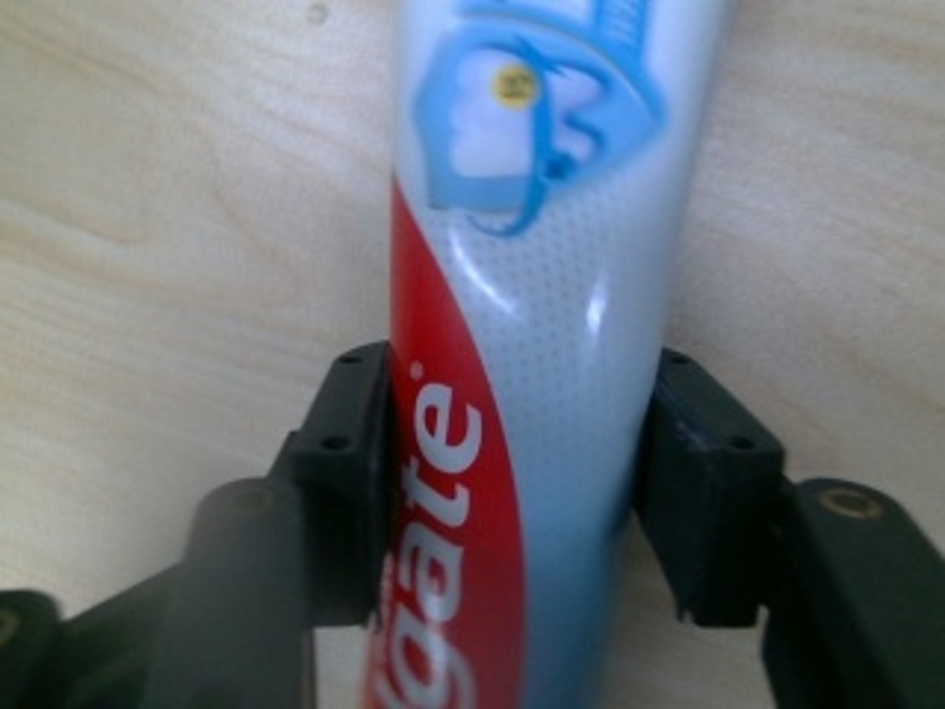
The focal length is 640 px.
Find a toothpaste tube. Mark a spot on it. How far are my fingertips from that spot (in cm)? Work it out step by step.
Where the fingertips would meet: at (501, 391), depth ~ 11.2 cm
Toothpaste tube: at (553, 87), depth ~ 6.8 cm
Ahead = object depth - fingertip depth = 6.8 - 11.2 = -4.4 cm
Right of the fingertips ~ 0.2 cm
Down from the fingertips ~ -3.5 cm
Distance = sqrt(ahead**2 + right**2 + down**2) = sqrt((-4.4)**2 + 0.2**2 + (-3.5)**2) = 5.6 cm
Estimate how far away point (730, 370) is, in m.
0.107
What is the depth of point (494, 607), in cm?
7.5
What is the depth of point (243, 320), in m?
0.117
